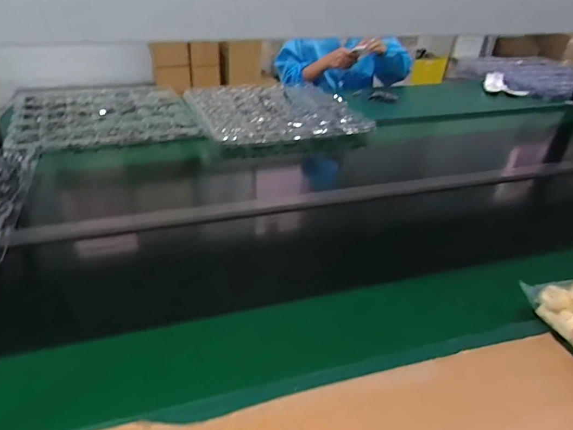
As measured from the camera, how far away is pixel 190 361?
0.64m

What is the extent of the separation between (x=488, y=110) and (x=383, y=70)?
0.48m

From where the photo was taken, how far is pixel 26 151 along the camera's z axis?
100.9cm

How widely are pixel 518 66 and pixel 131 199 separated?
168.4cm

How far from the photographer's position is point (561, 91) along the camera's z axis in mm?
1596

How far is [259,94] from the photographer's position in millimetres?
1543

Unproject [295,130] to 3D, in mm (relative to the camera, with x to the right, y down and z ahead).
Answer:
(22, -240, 1226)

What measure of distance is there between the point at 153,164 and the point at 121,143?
111mm

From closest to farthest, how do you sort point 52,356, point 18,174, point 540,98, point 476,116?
point 52,356, point 18,174, point 540,98, point 476,116

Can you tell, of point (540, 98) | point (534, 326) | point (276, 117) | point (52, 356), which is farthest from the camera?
point (540, 98)

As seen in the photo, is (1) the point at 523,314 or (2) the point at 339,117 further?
(2) the point at 339,117

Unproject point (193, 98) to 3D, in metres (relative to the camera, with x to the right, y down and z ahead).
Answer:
(-0.329, -0.410, 1.482)

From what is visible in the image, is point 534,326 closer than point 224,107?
Yes

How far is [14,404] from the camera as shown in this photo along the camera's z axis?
1.722 ft

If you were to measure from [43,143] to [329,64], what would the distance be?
110.6cm

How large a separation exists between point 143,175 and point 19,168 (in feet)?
1.18

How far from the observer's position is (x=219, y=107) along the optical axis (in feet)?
4.49

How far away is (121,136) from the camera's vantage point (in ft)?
3.83

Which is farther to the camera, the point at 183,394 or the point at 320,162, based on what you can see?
the point at 320,162

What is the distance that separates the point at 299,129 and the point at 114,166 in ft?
1.79

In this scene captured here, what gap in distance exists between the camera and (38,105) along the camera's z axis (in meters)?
1.36

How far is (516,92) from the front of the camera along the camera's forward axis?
165.6cm

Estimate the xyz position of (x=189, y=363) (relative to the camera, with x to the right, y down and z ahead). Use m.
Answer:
(-0.148, 0.225, 0.634)
